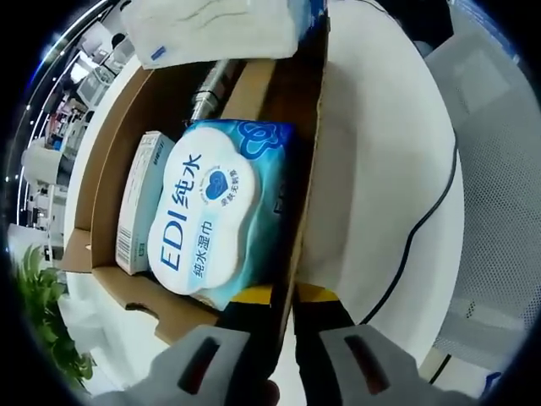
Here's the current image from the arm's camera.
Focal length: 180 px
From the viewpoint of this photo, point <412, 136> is 136mm away.
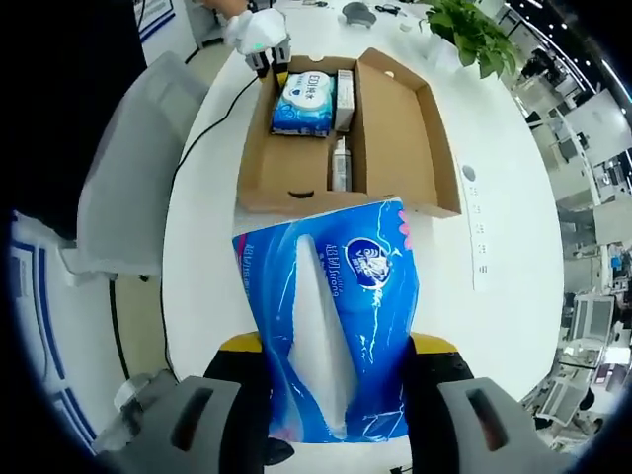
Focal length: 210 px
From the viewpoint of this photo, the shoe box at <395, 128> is 276mm away.
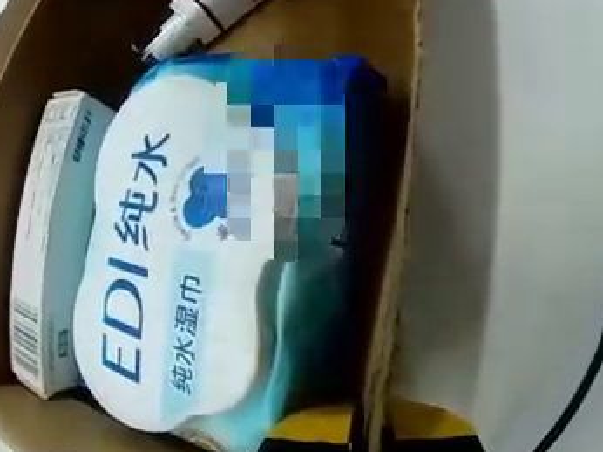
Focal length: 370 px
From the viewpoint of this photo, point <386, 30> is 148mm away.
